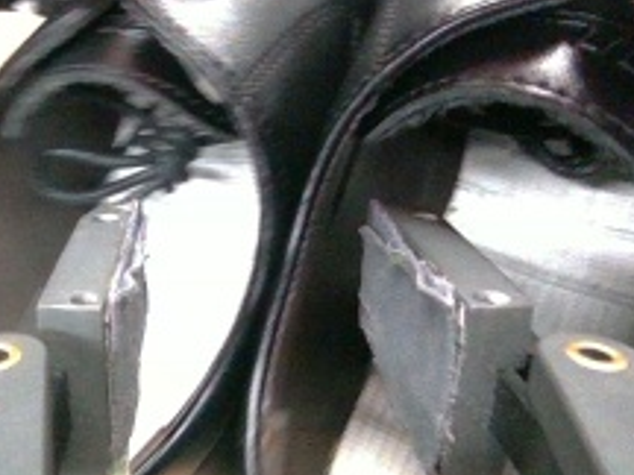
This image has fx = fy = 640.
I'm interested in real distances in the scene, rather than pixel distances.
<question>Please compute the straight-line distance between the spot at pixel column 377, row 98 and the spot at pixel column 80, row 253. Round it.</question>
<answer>approximately 6 centimetres</answer>
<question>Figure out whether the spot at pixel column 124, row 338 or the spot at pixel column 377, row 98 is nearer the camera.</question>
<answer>the spot at pixel column 124, row 338</answer>
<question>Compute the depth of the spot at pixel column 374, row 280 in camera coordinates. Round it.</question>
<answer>approximately 11 centimetres</answer>
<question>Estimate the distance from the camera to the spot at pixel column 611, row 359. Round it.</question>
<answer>approximately 8 centimetres</answer>
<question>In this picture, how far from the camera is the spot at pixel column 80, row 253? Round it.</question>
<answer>approximately 9 centimetres</answer>
